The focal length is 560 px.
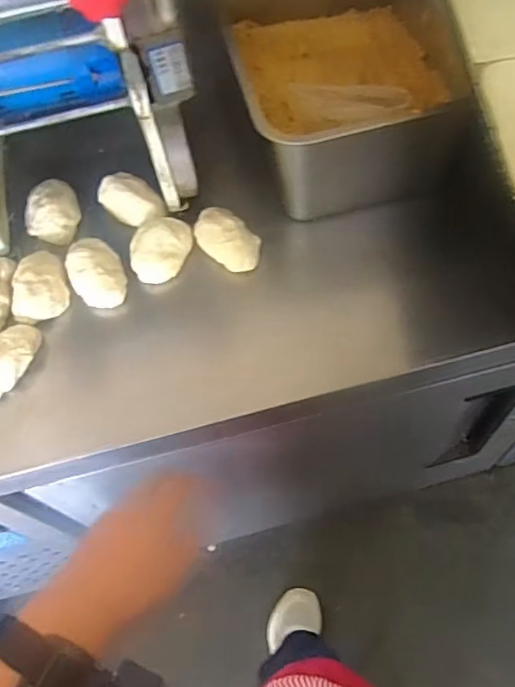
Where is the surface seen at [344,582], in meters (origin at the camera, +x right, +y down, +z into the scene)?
(0.189, 0.517, 1.196)

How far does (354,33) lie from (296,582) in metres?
1.050

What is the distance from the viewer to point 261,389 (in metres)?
0.944

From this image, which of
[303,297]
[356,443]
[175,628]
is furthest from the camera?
[175,628]

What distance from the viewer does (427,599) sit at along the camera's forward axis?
3.819 feet

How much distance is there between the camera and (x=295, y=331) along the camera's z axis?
905mm

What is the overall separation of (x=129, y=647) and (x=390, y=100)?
3.591 ft

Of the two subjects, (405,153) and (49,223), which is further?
(49,223)

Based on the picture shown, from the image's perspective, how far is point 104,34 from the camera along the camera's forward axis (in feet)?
1.604

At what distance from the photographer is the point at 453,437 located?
93.7 centimetres

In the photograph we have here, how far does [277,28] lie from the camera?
75.0cm

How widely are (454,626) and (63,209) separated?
3.557 feet

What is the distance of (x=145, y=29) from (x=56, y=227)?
0.284 m

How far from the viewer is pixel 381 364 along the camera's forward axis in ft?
2.816

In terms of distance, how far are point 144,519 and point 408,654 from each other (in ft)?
3.117

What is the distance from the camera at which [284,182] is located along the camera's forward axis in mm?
644

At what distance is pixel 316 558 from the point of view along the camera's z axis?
122.0cm

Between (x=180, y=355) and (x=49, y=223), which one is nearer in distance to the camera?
(x=49, y=223)

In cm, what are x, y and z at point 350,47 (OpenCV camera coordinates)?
(12.3, -39.1, 73.4)

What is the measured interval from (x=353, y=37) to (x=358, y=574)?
102.0 centimetres

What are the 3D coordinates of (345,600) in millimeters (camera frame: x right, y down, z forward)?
(190, 550, 1187)

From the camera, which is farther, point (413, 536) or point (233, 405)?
point (413, 536)

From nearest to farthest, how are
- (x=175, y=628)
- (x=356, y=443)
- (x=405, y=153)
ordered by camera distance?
1. (x=405, y=153)
2. (x=356, y=443)
3. (x=175, y=628)
